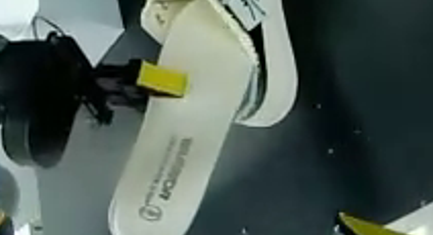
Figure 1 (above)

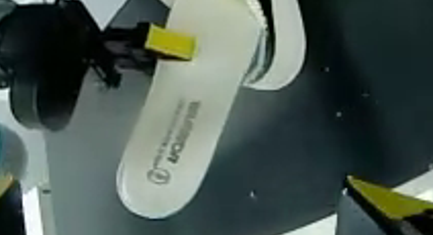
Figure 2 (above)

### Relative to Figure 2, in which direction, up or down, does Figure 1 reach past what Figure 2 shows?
up

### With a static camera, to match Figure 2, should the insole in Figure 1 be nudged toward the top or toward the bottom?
toward the top

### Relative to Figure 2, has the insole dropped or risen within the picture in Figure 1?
dropped

